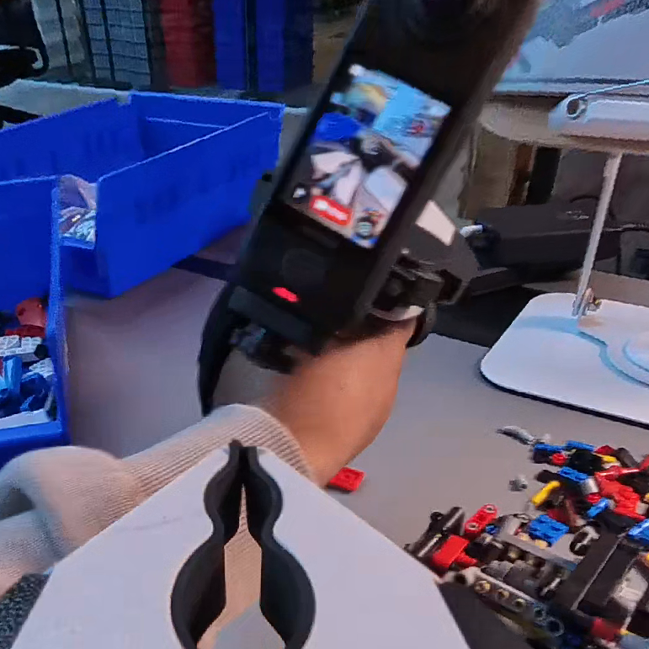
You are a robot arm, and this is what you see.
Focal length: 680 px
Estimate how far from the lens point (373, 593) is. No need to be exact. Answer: That's 9 cm.
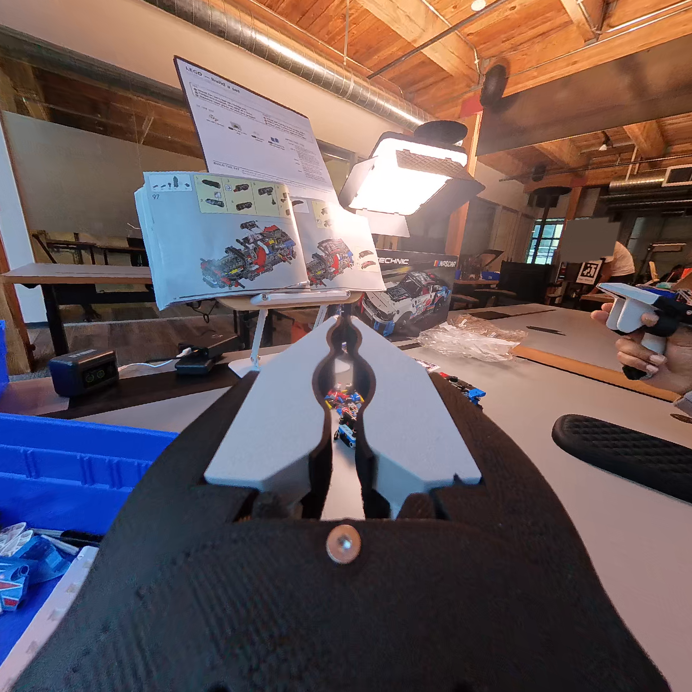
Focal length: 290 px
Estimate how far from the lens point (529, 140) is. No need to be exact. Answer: That's 370 cm.
